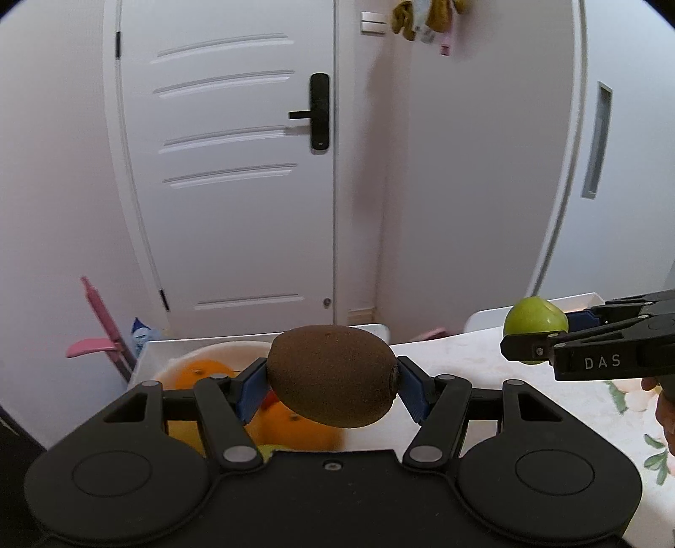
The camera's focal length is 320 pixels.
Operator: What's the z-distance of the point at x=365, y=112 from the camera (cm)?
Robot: 95.2
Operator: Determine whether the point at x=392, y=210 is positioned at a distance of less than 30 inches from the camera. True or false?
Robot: false
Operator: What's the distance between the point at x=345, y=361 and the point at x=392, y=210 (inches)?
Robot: 40.4
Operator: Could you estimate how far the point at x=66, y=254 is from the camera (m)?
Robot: 0.634
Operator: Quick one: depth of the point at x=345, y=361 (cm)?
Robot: 12.7
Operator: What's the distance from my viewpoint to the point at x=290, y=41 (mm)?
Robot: 775
